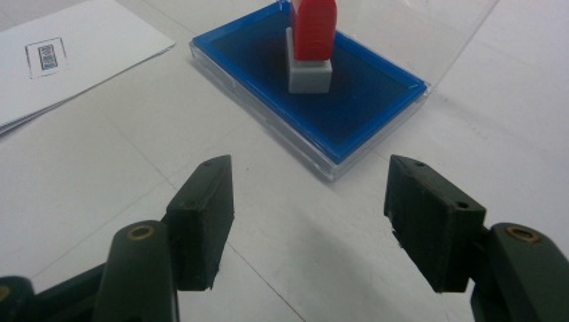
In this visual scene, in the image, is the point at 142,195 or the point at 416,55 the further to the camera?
the point at 416,55

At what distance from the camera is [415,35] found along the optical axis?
0.23 m

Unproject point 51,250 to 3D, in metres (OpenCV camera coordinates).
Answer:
(-0.105, 0.041, 0.131)

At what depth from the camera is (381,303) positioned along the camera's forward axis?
4.84 inches

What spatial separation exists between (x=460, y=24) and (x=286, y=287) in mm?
255

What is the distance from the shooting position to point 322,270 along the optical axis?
0.13m

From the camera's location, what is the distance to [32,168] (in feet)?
0.51

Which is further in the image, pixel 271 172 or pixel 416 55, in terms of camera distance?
pixel 416 55

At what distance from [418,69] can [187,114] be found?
0.16 m

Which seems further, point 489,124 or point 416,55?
point 416,55

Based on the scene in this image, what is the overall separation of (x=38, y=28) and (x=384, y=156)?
0.902 feet

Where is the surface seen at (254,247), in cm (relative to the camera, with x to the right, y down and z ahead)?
(-1.4, 4.0, 13.5)

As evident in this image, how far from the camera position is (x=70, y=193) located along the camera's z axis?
14.7 centimetres

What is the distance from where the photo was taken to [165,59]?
0.686ft

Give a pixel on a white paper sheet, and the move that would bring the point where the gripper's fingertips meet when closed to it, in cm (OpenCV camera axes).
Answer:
(61,61), offset (-16.6, -7.7, 9.2)

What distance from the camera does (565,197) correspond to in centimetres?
15.5

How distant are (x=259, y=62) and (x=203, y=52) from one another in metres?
0.04

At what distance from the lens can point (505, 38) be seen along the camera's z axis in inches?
9.24
